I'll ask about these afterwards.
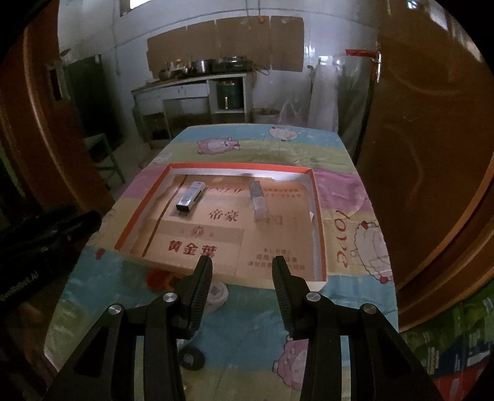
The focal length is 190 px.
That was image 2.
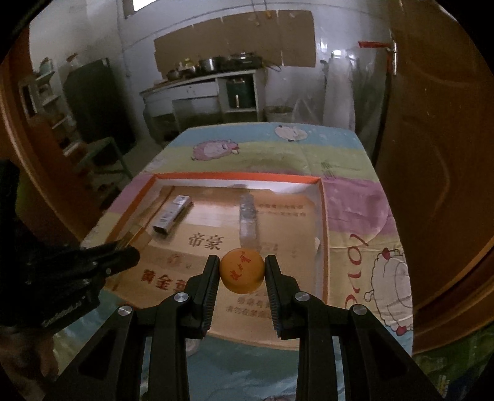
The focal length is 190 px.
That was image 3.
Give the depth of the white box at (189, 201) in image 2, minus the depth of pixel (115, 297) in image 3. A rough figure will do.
0.12 m
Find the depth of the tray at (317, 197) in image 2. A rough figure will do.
0.29 m
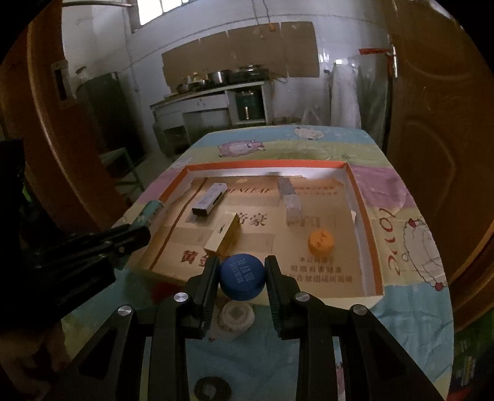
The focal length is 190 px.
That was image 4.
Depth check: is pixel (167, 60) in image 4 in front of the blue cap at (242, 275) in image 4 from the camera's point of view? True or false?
false
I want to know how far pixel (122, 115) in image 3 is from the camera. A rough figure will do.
2.06 m
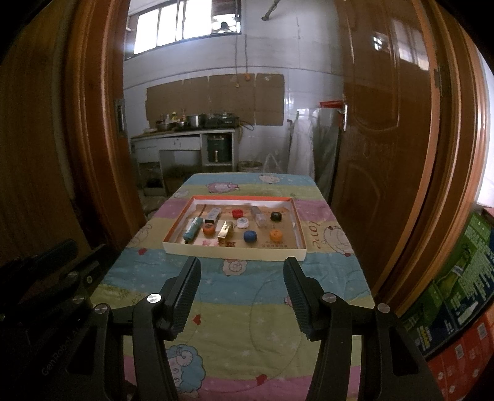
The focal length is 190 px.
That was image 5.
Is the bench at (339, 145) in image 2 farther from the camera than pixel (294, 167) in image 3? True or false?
true
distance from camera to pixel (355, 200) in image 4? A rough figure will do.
0.23 m
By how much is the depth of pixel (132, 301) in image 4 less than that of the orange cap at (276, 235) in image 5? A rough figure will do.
0.24 m
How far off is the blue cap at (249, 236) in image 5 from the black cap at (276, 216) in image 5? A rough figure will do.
0.11 m
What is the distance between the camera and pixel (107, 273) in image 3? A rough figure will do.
0.11 m
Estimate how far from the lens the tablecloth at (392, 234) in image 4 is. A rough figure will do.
0.19 m
